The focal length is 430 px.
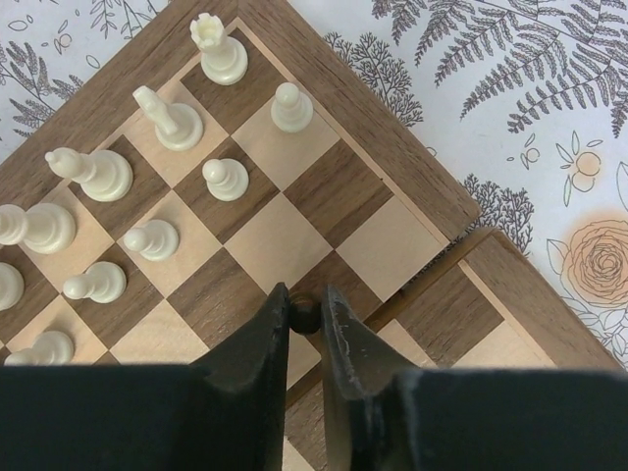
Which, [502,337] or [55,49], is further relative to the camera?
[55,49]

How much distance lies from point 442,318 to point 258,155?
9.3 centimetres

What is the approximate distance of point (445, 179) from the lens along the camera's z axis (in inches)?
6.31

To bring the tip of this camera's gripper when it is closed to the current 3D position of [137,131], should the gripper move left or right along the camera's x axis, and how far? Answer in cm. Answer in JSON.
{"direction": "left", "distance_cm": 6.7}

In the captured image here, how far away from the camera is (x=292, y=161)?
0.534ft

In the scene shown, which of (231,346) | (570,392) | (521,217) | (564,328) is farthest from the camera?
(521,217)

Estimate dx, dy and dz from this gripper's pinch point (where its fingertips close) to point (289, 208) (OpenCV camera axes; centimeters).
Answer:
(-0.7, -3.0, 1.3)

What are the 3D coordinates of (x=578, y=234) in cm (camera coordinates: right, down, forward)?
(11.5, -0.1, 18.5)

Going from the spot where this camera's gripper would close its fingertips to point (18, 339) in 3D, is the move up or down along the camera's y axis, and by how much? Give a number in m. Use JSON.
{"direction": "down", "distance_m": 0.021}

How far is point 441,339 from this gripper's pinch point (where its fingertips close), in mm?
55

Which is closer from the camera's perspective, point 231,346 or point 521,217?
point 231,346

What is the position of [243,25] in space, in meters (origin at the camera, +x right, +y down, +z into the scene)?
(-0.027, -0.082, 0.165)

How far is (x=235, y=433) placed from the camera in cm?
5.1

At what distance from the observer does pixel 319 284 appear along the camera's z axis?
0.530 feet

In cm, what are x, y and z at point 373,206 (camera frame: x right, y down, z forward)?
(2.2, -1.1, 16.1)

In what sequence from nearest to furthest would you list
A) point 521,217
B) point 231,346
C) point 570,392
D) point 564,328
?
1. point 570,392
2. point 231,346
3. point 564,328
4. point 521,217

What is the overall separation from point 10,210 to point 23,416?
0.441ft

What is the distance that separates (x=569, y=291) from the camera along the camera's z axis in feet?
0.606

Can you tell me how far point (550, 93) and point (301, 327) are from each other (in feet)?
0.495

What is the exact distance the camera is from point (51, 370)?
0.108 feet

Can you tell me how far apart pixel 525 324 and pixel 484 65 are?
0.112 meters

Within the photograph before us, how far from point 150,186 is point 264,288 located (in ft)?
0.196

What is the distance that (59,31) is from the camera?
19.3cm

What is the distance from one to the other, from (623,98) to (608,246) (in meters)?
0.065

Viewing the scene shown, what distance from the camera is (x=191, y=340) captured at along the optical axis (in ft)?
0.534

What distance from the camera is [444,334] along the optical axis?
6.28 inches

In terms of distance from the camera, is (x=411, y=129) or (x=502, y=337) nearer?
(x=502, y=337)
